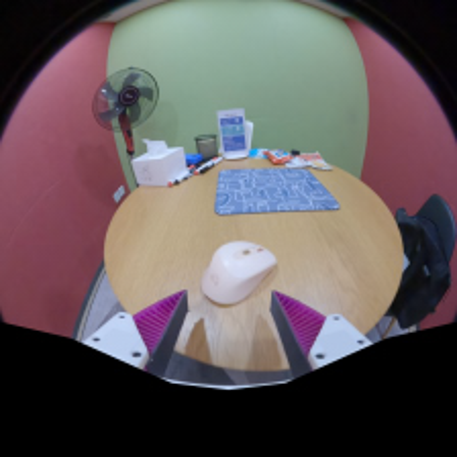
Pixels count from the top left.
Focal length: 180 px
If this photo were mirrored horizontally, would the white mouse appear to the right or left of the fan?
left

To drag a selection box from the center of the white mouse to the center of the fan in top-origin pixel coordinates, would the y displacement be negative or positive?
negative

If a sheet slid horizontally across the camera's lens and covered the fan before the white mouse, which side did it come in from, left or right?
left

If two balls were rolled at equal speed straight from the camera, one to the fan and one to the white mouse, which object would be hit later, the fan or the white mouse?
the fan

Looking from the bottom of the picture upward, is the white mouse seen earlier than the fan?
yes

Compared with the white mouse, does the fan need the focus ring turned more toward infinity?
yes

